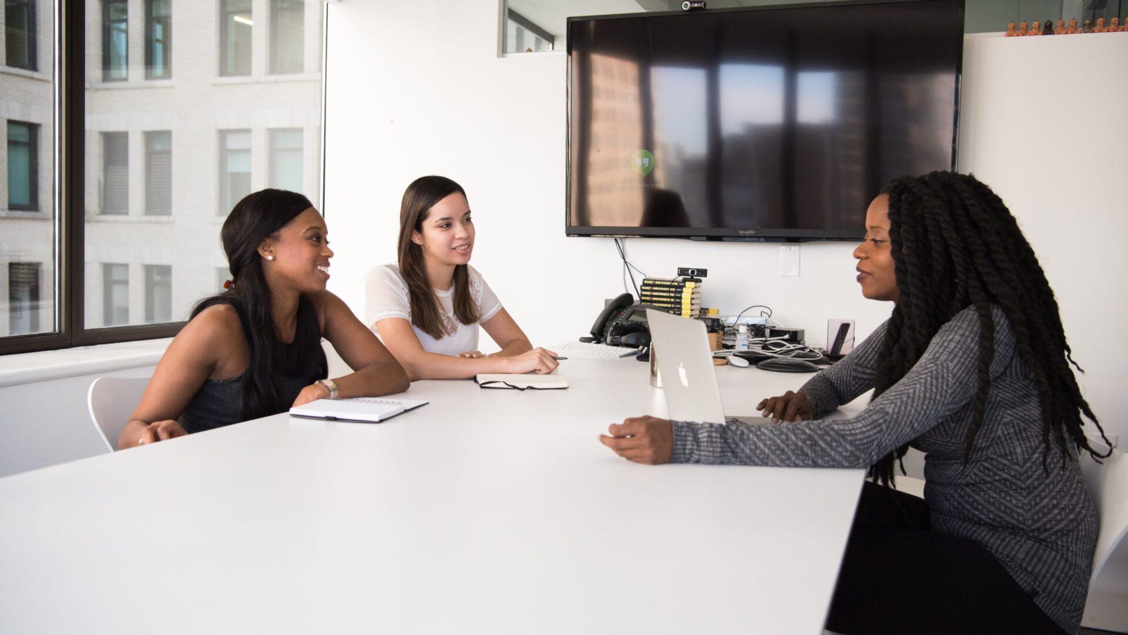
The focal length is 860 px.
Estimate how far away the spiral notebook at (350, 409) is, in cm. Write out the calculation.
Opposite edges: (290, 409), (418, 408)
True size across the line of sight ~ 25.8 cm
Apparent size = sqrt((418 - 290)**2 + (409 - 408)**2) = 128 px
Depth = focal length * true size / apparent size = 860 * 25.8 / 128 = 173.3 cm
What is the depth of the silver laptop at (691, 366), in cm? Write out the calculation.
Opposite edges: (675, 315), (697, 422)
True size across the line of sight ~ 20.4 cm
Apparent size = sqrt((697 - 675)**2 + (422 - 315)**2) = 109 px
Depth = focal length * true size / apparent size = 860 * 20.4 / 109 = 161.0 cm
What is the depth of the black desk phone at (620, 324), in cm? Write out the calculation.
Opposite edges: (581, 338), (650, 338)
True size across the line of sight ~ 25.8 cm
Apparent size = 650 - 581 = 69 px
Depth = focal length * true size / apparent size = 860 * 25.8 / 69 = 321.6 cm
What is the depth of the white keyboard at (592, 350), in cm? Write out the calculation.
Opposite edges: (547, 348), (639, 350)
True size across the line of sight ~ 31.1 cm
Apparent size = sqrt((639 - 547)**2 + (350 - 348)**2) = 92 px
Depth = focal length * true size / apparent size = 860 * 31.1 / 92 = 290.7 cm
